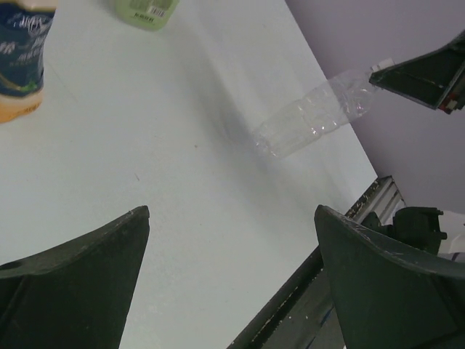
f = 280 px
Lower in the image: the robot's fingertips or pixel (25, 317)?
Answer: pixel (25, 317)
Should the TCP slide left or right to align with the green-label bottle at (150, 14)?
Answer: left
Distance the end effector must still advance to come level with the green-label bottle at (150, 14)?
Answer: 0.357 meters
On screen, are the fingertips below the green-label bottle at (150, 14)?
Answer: yes
